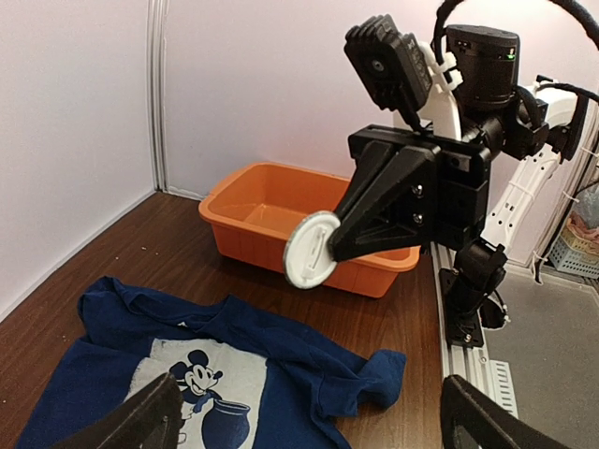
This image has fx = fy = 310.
**What is the range offset of the point at (277, 306) behind the brooch at (311, 249)?**
About 34 cm further away.

**Can you tell how far the point at (286, 135) is from the camera?**
69 cm from the camera.

**I need to know which of the point at (390, 146) and the point at (120, 333) is farther from the camera.**
It would be the point at (120, 333).

